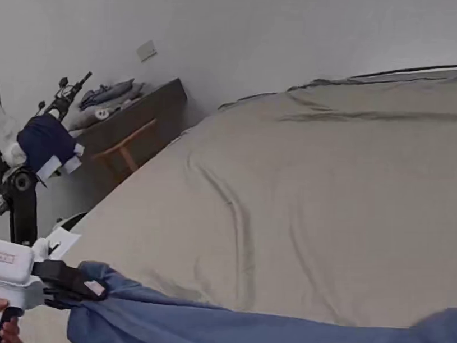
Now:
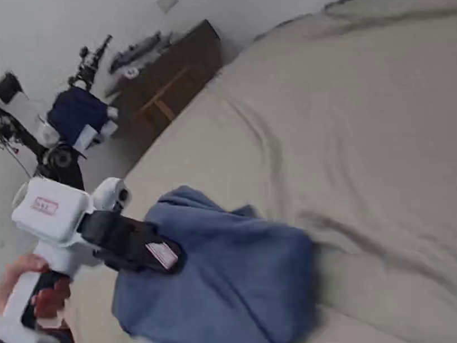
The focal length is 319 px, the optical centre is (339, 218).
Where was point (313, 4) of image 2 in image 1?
[278, 84]
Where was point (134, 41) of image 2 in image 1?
[107, 83]
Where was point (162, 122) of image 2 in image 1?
[123, 170]
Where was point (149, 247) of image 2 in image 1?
moved
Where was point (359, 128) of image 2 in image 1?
[314, 207]
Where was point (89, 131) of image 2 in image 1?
[54, 161]
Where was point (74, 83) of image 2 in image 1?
[48, 111]
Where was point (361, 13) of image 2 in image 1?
[321, 104]
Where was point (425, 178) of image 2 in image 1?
[364, 249]
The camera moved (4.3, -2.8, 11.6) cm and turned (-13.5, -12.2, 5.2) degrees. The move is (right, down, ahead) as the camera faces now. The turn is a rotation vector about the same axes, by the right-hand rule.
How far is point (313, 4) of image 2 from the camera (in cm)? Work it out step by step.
Match in image 1: (278, 84)
Lens distortion: too large to triangulate
Estimated depth: about 125.4 cm
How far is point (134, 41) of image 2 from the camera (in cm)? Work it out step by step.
Match in image 1: (107, 83)
Lens distortion: too large to triangulate
Estimated depth: about 177.7 cm
